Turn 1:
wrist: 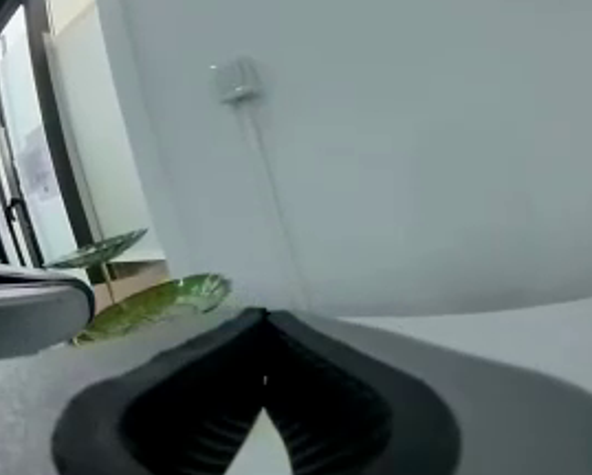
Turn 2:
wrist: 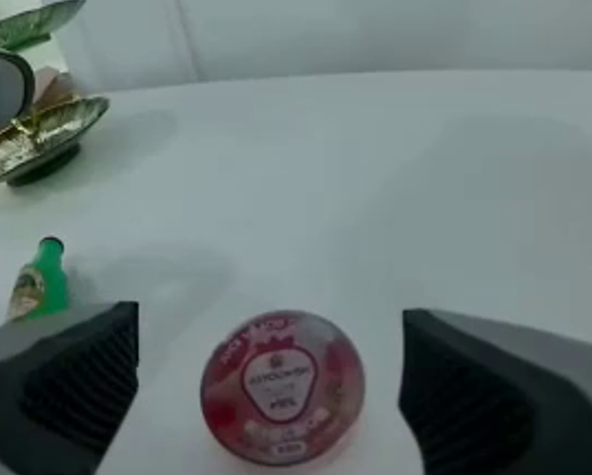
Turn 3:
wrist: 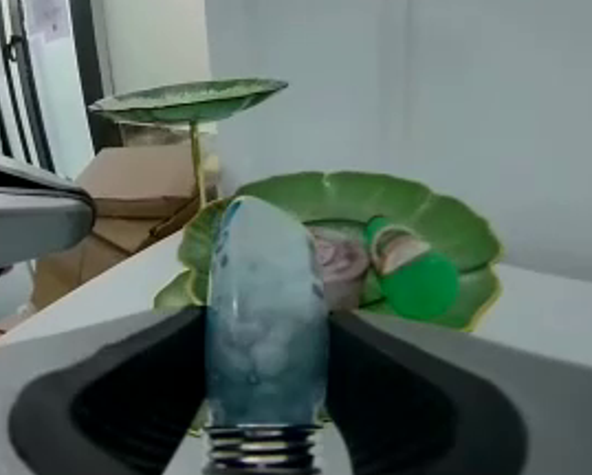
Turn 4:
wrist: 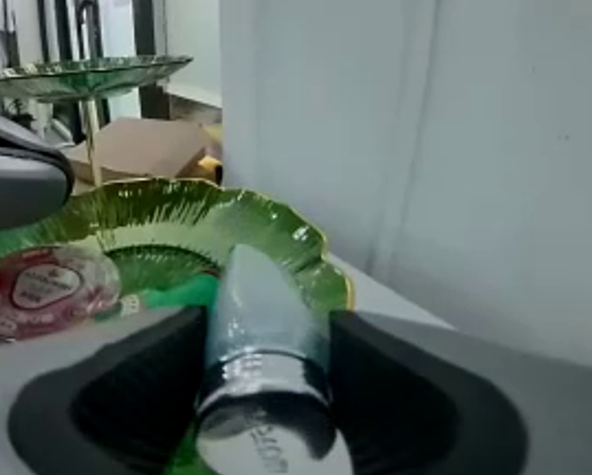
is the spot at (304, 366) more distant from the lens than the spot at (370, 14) No.
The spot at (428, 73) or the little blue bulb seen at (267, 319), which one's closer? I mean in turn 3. the little blue bulb seen at (267, 319)
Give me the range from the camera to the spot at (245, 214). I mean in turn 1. 755 millimeters from the camera.
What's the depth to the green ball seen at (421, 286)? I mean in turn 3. The depth is 161 millimeters.
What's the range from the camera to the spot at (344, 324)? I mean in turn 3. Depth: 108 millimeters.
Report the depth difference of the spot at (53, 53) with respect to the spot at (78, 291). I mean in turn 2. Something like 789 millimeters.
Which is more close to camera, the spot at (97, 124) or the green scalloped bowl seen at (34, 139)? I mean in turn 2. The green scalloped bowl seen at (34, 139) is the nearer one.
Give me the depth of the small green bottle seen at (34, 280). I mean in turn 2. It's about 180 millimeters away.
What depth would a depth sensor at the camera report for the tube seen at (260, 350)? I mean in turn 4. It's roughly 105 millimeters from the lens.
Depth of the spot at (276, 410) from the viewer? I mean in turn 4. Estimated at 97 millimeters.
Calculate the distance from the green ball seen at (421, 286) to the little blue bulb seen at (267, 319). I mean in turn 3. Roughly 88 millimeters in a straight line.
